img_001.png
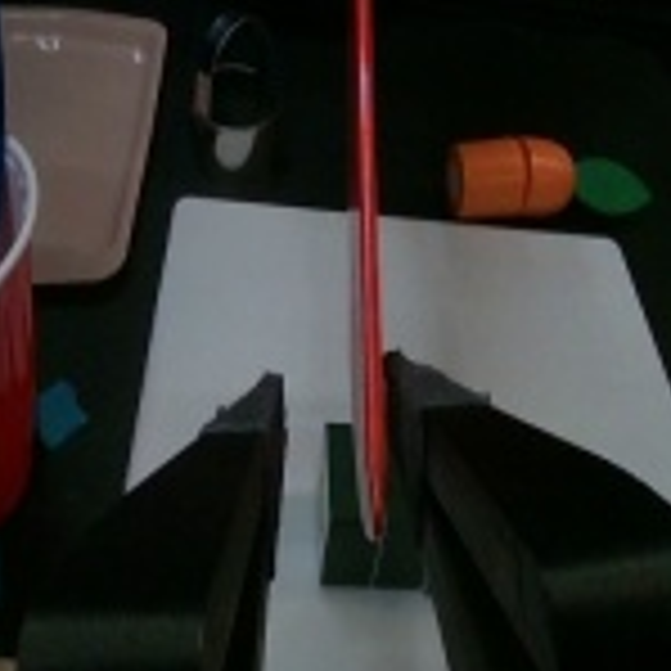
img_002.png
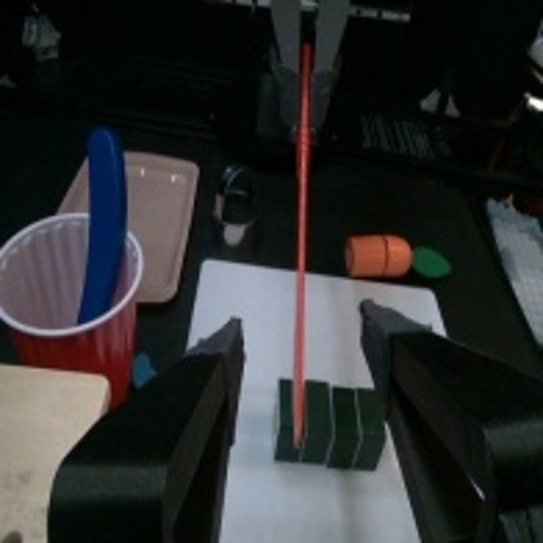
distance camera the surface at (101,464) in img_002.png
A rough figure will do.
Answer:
~75 mm
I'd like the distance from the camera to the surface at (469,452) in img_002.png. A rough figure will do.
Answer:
~79 mm
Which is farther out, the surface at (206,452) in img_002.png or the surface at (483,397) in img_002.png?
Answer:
the surface at (206,452) in img_002.png
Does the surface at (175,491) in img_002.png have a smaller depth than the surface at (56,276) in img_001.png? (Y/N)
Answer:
Y
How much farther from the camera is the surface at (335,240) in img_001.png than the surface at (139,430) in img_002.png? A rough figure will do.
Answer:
296 mm
